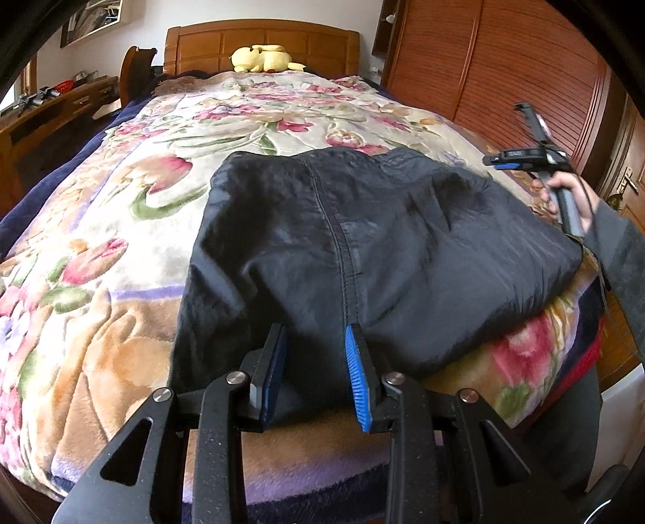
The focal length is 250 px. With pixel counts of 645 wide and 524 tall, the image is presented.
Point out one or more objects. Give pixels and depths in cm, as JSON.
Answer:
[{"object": "garment", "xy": [383, 242], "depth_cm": 18.3}]

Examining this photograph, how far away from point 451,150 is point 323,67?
144.4 cm

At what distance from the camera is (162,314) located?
0.512 ft

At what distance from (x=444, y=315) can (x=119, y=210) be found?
374 mm

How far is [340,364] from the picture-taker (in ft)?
0.410

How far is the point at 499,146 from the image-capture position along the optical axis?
0.765 metres

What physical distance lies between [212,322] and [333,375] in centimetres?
6.7

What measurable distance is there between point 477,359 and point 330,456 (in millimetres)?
136

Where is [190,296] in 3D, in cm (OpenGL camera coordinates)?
(-6.7, -1.4, -11.9)

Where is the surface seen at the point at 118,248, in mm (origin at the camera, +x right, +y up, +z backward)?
(-209, 23, -201)

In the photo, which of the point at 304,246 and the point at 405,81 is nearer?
the point at 304,246

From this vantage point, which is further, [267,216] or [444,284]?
[267,216]

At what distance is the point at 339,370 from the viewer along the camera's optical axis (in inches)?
4.85

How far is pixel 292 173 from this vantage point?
24.0 cm

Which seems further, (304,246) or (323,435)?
(304,246)

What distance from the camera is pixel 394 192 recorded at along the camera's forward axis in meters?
0.243

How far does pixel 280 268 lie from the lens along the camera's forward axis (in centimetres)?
15.2

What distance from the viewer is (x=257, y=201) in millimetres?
196
